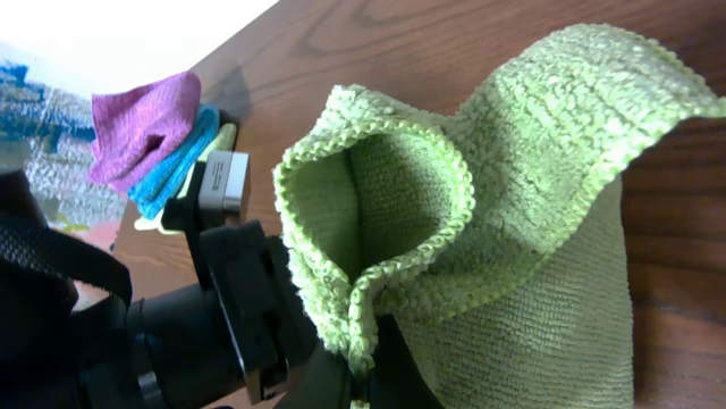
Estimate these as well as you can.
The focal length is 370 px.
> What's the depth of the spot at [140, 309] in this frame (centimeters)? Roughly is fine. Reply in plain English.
The spot at [140, 309] sits 16 cm from the camera.
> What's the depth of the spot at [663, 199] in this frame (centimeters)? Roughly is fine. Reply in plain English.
The spot at [663, 199] sits 15 cm from the camera.
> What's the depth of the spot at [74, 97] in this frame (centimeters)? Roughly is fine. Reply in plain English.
The spot at [74, 97] sits 86 cm from the camera.
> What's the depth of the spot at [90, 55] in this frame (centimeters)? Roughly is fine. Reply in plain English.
The spot at [90, 55] sits 73 cm from the camera.
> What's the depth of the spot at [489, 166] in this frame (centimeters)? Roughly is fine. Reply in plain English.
The spot at [489, 166] sits 11 cm from the camera.
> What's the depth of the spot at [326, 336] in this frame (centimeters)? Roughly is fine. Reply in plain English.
The spot at [326, 336] sits 8 cm from the camera.
